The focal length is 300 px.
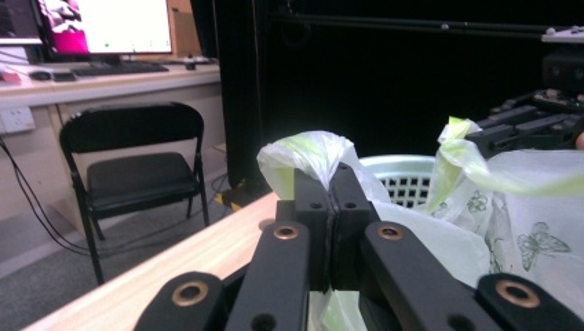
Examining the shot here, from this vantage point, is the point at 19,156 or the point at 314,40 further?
the point at 314,40

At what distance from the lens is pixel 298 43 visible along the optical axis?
155.5 cm

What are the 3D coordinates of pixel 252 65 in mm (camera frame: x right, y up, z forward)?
(-208, 524, 1566)

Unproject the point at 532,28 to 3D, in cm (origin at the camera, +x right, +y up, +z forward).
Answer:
(78.4, 44.9, 97.1)

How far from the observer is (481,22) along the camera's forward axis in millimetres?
1063

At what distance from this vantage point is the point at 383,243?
0.224 feet

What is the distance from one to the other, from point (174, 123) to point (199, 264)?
0.68m

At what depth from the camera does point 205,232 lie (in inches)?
22.57

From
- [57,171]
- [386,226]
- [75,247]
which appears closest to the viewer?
[386,226]

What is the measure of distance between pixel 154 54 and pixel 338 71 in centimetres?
111.8

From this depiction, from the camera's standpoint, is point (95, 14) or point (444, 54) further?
point (95, 14)

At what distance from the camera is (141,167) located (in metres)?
1.30

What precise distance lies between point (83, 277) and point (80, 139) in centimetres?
69.6

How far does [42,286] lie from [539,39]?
206.7 cm

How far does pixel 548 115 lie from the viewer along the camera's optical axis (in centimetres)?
25.6

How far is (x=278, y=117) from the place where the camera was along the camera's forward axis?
1760 mm

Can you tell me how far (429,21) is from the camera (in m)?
1.14
